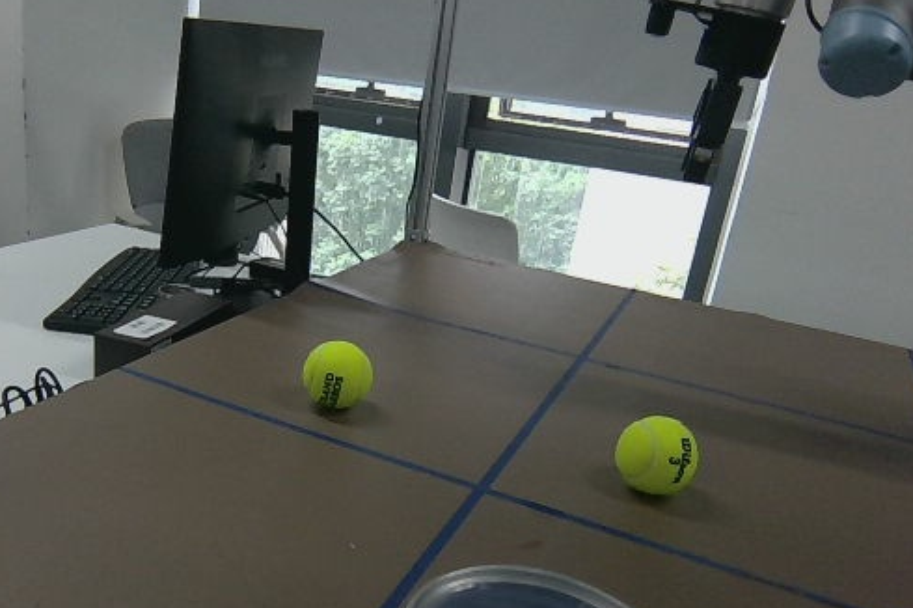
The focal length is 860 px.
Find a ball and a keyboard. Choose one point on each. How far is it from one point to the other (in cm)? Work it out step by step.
Ball: at (658, 456), depth ≈ 73.4 cm
Keyboard: at (133, 278), depth ≈ 145.9 cm
Gap in the image plane ≈ 65.6 cm
Depth gap = 145.9 - 73.4 = 72.5 cm
Total distance = √(gap in the image plane² + depth gap²) = √(65.6² + 72.5²) = 97.8 cm
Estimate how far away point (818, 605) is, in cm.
63.7
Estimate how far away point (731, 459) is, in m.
0.849
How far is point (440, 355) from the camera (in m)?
1.030
